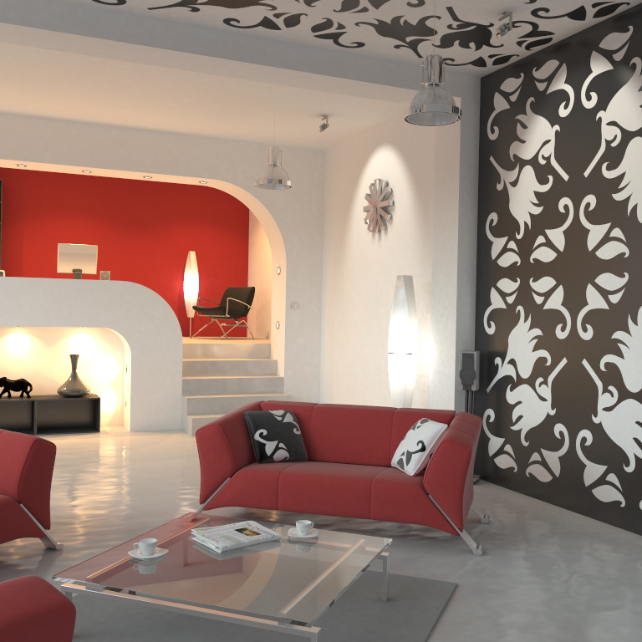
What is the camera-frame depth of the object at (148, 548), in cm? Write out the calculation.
Edges: (130, 556), (166, 549)
True size across the line of sight ≈ 16.8 cm
Size in pixels = √((166 − 130)² + (556 − 549)²) = 37 px
Focal length ≈ 740 px
Depth = focal length × true size ÷ size in pixels = 740 × 16.8 ÷ 37 = 336.0 cm
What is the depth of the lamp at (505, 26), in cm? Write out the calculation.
Edges: (511, 12), (497, 38)
True size across the line of sight ≈ 20.5 cm
Size in pixels = √((511 − 497)² + (38 − 12)²) = 30 px
Depth = focal length × true size ÷ size in pixels = 740 × 20.5 ÷ 30 = 505.7 cm
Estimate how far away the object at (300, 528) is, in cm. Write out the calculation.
Edges: (287, 532), (317, 532)
True size across the line of sight ≈ 15.3 cm
Size in pixels = 317 − 287 = 30 px
Depth = focal length × true size ÷ size in pixels = 740 × 15.3 ÷ 30 = 377.4 cm
